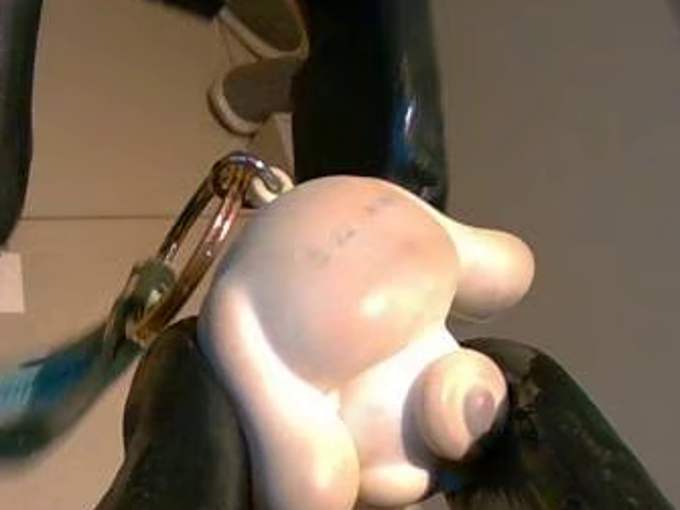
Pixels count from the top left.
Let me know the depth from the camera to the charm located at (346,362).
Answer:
about 8.3 centimetres
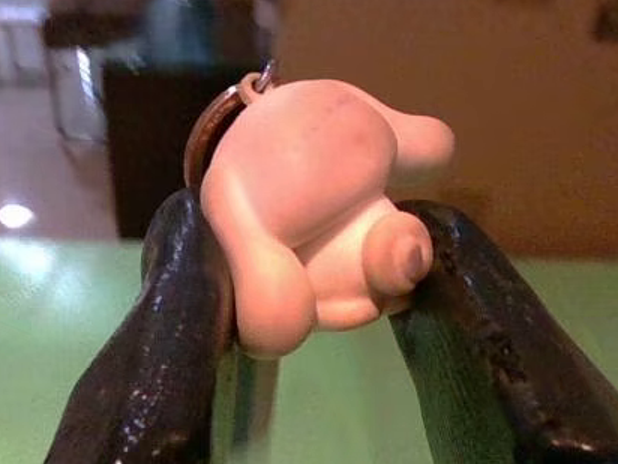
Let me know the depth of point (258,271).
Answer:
about 7.7 centimetres
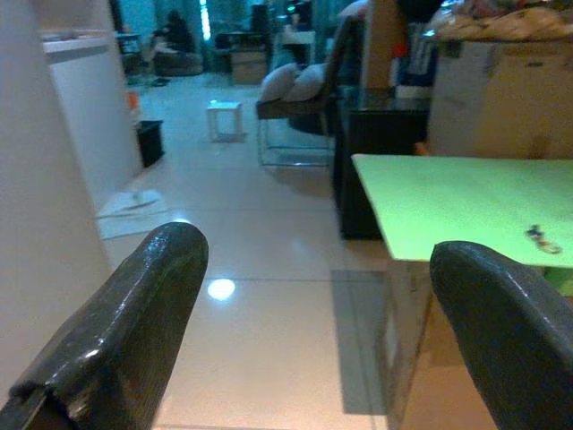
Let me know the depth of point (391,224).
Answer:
about 57.8 centimetres
